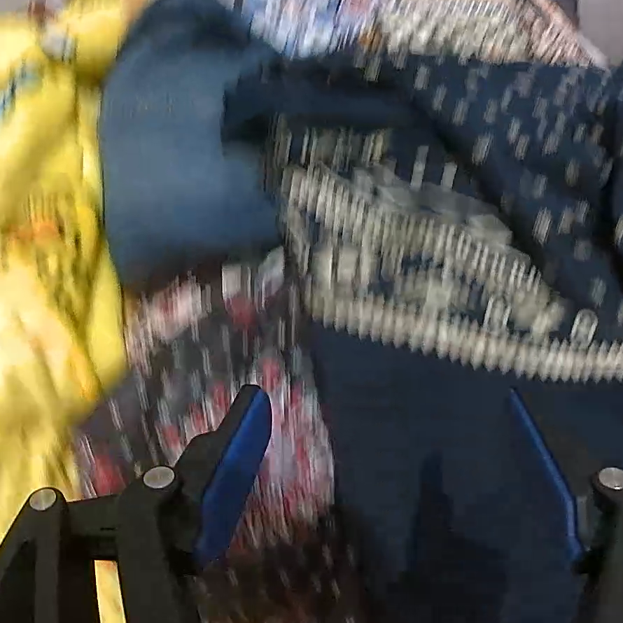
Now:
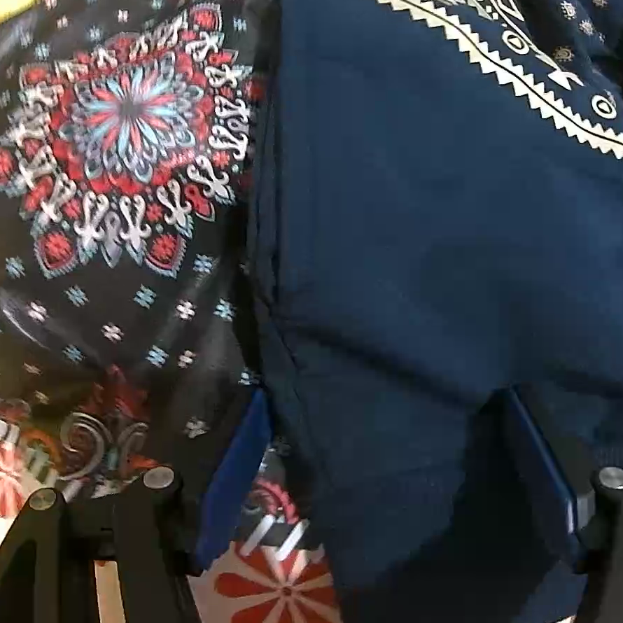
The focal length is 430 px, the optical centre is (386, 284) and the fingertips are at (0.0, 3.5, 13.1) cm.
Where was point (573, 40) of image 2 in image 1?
[554, 251]
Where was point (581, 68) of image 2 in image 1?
[564, 280]
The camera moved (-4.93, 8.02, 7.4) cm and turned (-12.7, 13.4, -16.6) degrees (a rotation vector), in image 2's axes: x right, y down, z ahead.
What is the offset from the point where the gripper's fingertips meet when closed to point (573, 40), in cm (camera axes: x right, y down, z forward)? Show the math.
In image 1: (554, 251)
Lens distortion: too large to triangulate
Depth ≈ 16.7 cm
Right of the camera ≈ 8.9 cm
Down from the camera ≈ -11.7 cm
From the fingertips = (right, down, depth) − fingertips = (8.9, -11.7, 16.7) − (0.0, 3.5, 13.1) = (8.9, -15.2, 3.6) cm
Between the fingers? no
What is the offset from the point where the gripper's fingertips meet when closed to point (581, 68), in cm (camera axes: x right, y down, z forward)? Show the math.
In image 1: (564, 280)
Lens distortion: too large to triangulate
Depth ≈ 16.3 cm
Right of the camera ≈ 8.8 cm
Down from the camera ≈ -9.8 cm
From the fingertips = (right, down, depth) − fingertips = (8.8, -9.8, 16.3) − (0.0, 3.5, 13.1) = (8.8, -13.3, 3.2) cm
Between the fingers? no
